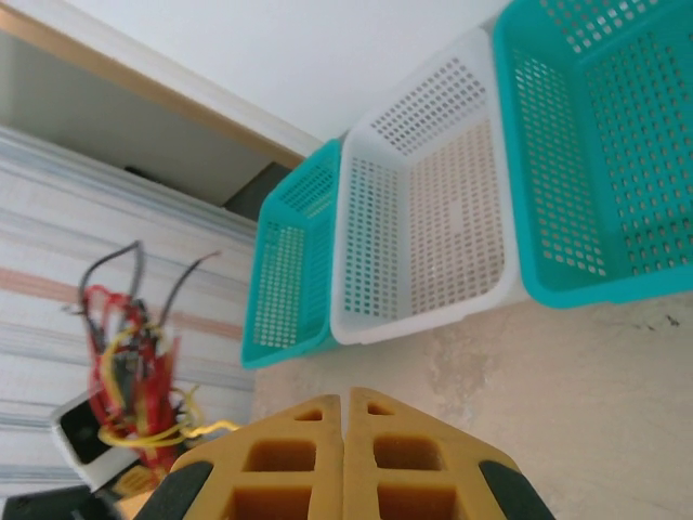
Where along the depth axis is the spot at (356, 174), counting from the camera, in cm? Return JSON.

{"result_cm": 64.7}

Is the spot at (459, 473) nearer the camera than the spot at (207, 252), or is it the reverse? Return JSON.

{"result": "spot at (459, 473)"}

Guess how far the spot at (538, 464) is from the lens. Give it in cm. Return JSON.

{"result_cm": 39.4}

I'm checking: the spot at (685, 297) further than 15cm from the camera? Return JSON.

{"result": true}

